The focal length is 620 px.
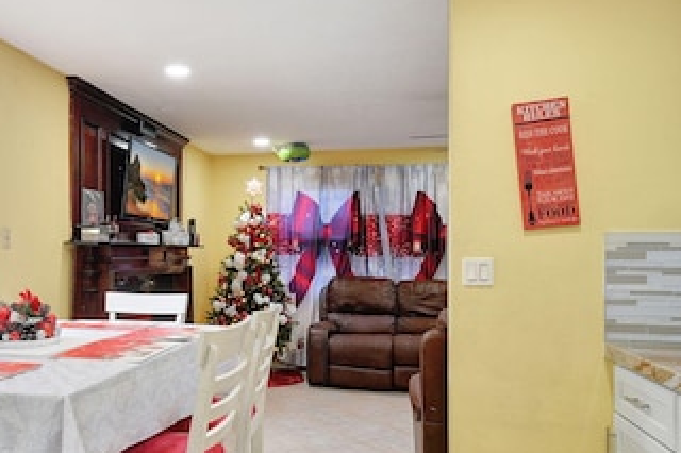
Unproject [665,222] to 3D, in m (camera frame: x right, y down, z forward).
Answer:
(1.20, -0.01, 2.61)

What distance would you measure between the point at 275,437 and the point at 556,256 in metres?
2.44

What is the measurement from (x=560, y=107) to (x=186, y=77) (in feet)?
7.76

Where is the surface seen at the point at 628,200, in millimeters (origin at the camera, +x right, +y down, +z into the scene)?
(1077, -96, 2617)

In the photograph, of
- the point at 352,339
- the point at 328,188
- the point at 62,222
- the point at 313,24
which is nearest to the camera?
the point at 313,24

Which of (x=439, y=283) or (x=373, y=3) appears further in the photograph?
(x=439, y=283)

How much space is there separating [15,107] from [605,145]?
2.97m

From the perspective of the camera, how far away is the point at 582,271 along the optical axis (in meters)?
2.62

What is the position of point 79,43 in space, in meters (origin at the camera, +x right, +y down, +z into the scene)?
(-1.45, -1.02, 3.28)

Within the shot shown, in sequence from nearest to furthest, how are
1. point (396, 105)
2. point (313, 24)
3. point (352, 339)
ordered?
point (313, 24) → point (396, 105) → point (352, 339)

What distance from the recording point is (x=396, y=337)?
5.84 meters

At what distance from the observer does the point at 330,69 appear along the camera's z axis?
157 inches

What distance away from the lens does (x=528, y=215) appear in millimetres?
2644

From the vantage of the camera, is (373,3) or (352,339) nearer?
(373,3)

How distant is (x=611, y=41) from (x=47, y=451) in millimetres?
2464

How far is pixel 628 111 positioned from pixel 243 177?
16.2ft

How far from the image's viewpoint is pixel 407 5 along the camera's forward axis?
3019 millimetres

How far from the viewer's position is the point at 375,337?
230 inches

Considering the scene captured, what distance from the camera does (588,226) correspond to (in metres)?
2.63

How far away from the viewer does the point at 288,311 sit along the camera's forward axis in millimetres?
6556

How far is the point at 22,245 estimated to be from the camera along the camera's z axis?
3373mm

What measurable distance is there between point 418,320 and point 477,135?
3.73 m

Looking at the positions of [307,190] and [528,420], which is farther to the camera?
[307,190]
